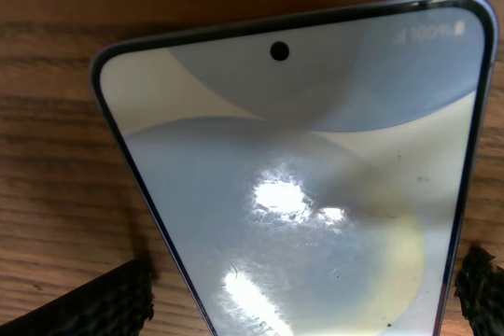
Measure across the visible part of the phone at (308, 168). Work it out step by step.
True span ≈ 8.5 cm
Opposite edges: (133, 171), (472, 167)
Span in the image = sqrt((472 - 133)^2 + (171 - 167)^2) = 339 px
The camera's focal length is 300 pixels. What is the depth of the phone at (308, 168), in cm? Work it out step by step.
Distance from the camera = focal length * true span / span in the image = 300 * 8.5 / 339 = 7.5 cm
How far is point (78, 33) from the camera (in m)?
0.06
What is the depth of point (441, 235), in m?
0.08
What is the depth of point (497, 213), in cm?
8.3
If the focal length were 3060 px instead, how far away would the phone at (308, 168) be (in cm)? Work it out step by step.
Distance from the camera = focal length * true span / span in the image = 3060 * 8.5 / 339 = 76.7 cm
